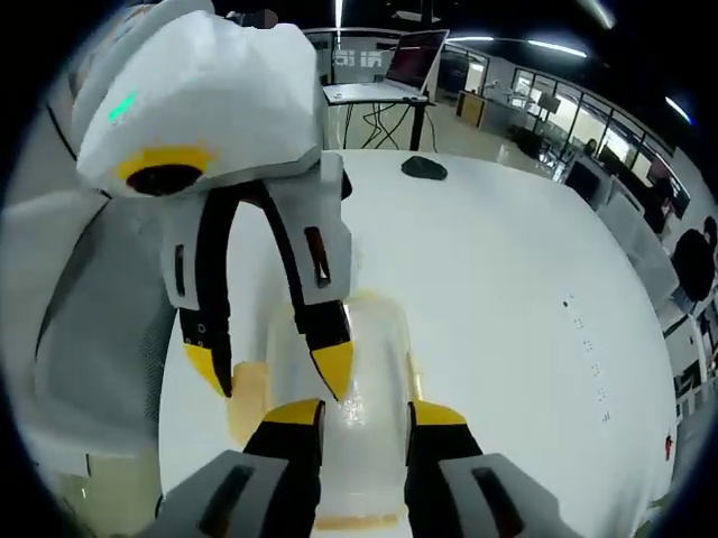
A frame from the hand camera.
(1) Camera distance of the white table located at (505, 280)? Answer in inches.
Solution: It's 12.0 inches away.
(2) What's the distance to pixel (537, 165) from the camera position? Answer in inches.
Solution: Pixel (537, 165) sits about 110.6 inches away.
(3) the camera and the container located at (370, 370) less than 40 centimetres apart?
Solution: yes
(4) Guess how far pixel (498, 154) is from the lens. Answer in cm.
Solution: That's 272.0 centimetres.
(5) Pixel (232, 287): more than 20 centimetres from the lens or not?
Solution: yes
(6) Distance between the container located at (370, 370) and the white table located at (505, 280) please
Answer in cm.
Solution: I'd say 23.8 centimetres.
